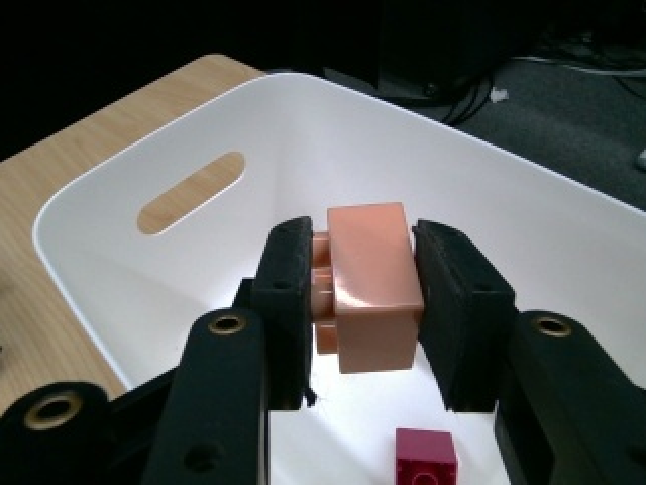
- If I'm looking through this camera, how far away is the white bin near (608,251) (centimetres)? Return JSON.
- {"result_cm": 19.0}
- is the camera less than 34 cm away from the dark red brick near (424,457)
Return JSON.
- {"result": true}
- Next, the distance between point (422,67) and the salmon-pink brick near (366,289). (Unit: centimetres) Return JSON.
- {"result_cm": 157.2}
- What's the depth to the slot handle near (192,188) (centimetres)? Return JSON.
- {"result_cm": 44.3}
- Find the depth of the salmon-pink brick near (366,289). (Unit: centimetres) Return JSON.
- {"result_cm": 9.6}
